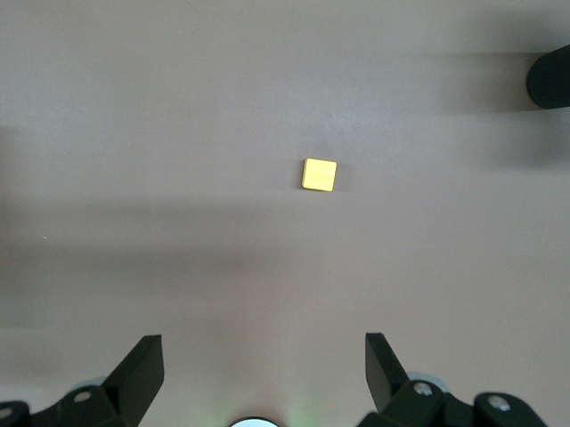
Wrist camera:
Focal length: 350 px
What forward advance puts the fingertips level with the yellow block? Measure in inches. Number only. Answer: 17.0
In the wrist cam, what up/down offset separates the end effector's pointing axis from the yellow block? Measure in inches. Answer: up 3.2
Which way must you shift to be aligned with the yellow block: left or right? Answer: right
